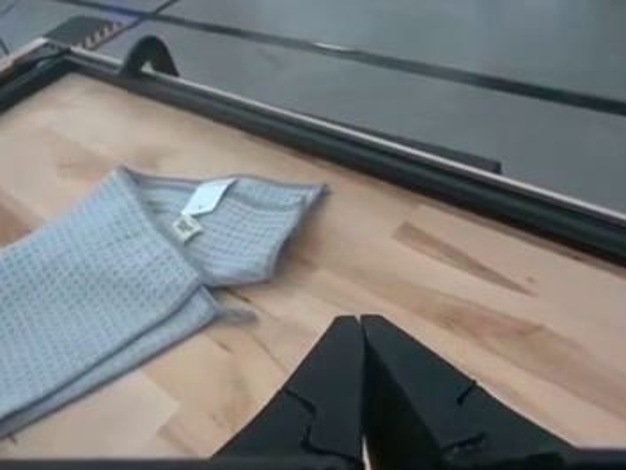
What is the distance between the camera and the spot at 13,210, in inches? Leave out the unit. 21
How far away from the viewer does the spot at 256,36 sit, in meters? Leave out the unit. 2.85
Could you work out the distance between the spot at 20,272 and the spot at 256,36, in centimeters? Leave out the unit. 262
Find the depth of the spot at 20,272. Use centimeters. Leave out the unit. 43
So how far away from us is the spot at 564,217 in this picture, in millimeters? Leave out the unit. 377
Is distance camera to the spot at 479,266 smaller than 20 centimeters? nope
